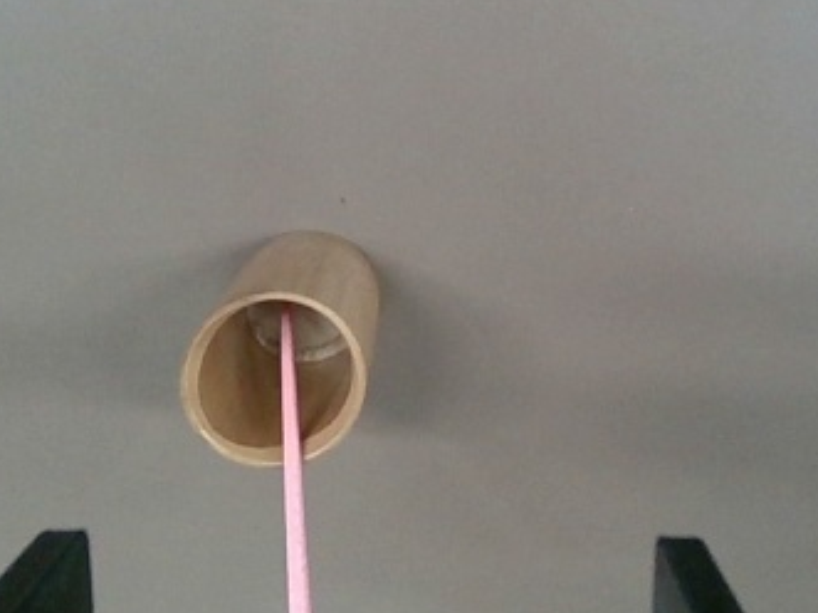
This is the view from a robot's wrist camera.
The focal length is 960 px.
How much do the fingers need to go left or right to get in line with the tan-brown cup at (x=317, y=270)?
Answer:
48 millimetres to the left
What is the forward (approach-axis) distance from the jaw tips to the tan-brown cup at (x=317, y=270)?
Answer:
302 millimetres
